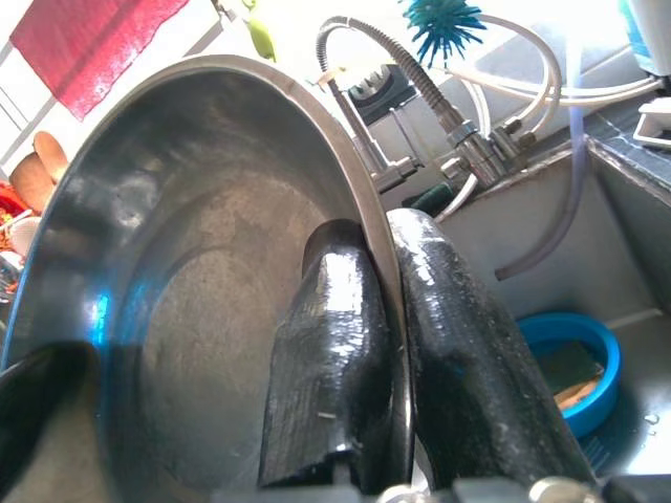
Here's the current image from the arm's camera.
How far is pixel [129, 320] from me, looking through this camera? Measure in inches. About 7.4 inches.
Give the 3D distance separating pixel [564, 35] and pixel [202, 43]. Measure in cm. About 45.7 centimetres.
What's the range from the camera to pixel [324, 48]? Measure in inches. About 18.8 inches.
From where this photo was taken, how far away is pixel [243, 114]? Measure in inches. About 5.1 inches.
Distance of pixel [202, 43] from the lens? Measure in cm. About 58.3 centimetres.
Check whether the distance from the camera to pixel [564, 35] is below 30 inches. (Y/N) Y.
